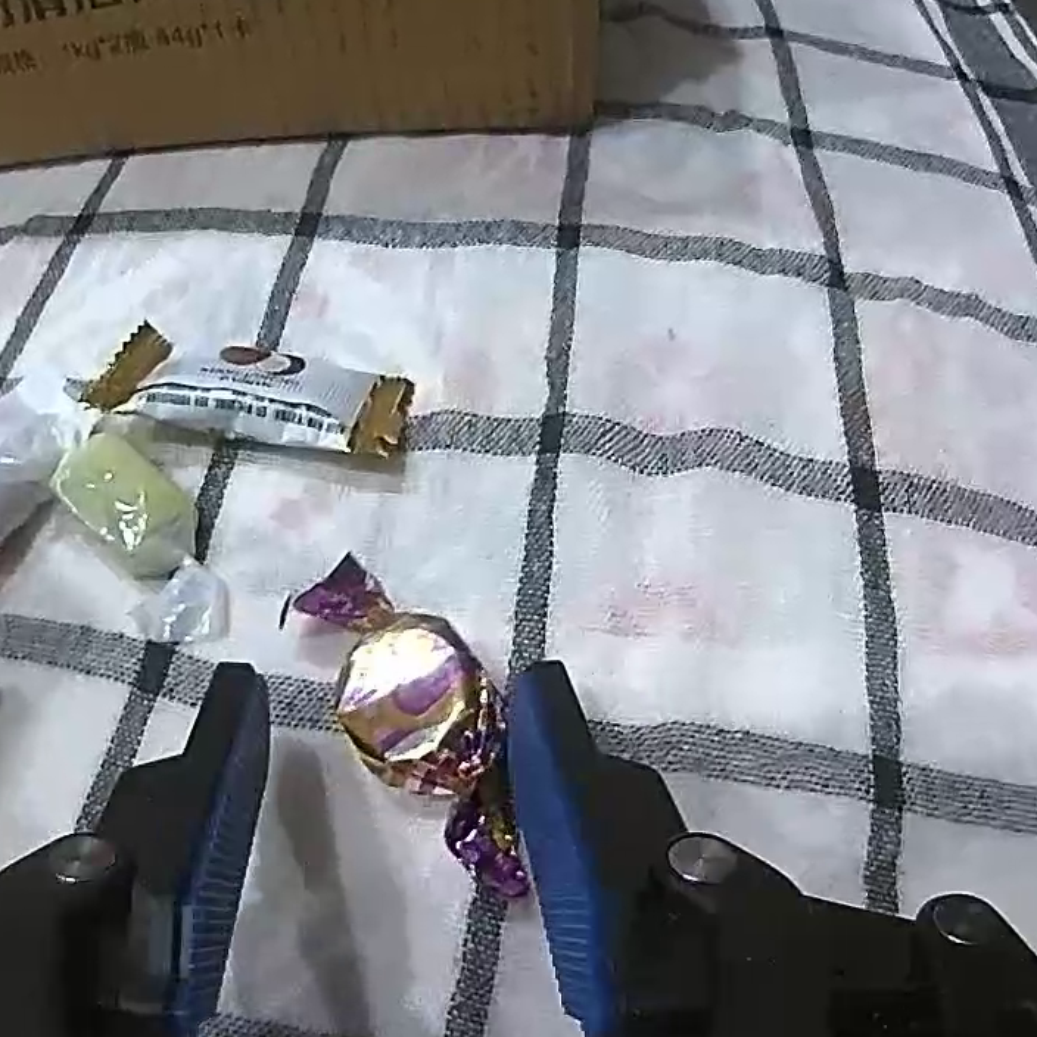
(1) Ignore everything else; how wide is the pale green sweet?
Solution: 0.016 m
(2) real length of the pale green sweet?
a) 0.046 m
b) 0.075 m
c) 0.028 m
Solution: c
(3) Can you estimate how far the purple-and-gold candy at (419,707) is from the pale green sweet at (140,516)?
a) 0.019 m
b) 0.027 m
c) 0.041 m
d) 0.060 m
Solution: d
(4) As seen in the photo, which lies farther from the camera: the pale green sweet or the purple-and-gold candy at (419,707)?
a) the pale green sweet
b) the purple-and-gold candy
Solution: a
